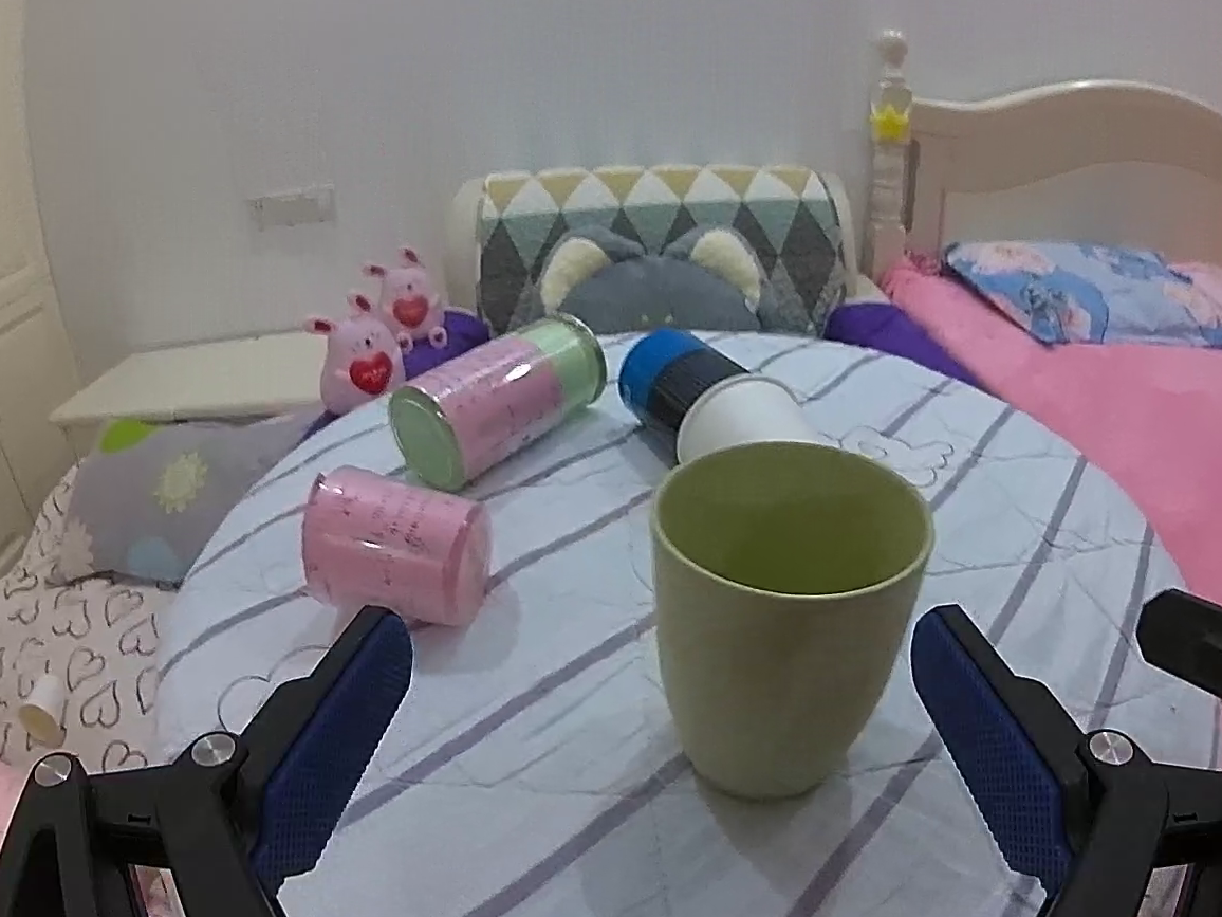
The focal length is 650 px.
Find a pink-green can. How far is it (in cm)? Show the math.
Pixel: (493, 411)
Opposite edges: (469, 353), (528, 443)
Size in the image = sqrt((528 - 469)^2 + (443 - 353)^2) = 108 px
Actual size: about 6.3 cm
Distance = focal length * actual size / size in the image = 650 * 6.3 / 108 = 37.9 cm
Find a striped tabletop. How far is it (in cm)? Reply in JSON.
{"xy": [567, 877], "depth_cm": 16.5}
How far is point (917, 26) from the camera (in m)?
1.083
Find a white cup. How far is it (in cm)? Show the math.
Pixel: (741, 422)
Opposite edges: (680, 425), (798, 405)
Size in the image = sqrt((798 - 680)^2 + (425 - 405)^2) = 120 px
Actual size: about 6.1 cm
Distance = focal length * actual size / size in the image = 650 * 6.1 / 120 = 33.0 cm
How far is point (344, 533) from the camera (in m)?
0.238
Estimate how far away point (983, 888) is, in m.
0.148
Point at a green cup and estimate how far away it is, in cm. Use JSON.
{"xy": [783, 618], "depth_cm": 14.4}
